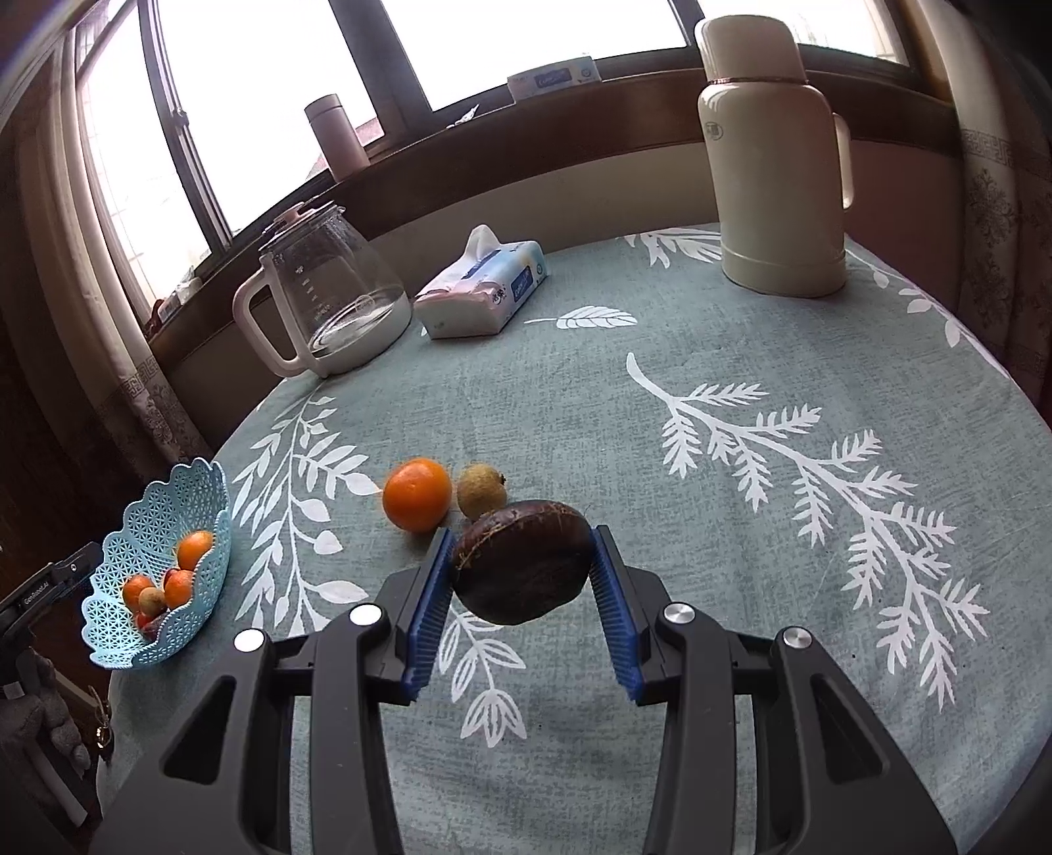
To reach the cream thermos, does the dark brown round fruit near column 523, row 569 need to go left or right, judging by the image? right
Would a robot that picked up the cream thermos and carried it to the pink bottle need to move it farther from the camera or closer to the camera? farther
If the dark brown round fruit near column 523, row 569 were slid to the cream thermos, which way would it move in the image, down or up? up
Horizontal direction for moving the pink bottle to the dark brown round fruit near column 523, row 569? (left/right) right
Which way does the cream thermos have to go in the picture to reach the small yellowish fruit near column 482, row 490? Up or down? down
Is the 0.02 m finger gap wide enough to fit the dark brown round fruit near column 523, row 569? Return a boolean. false
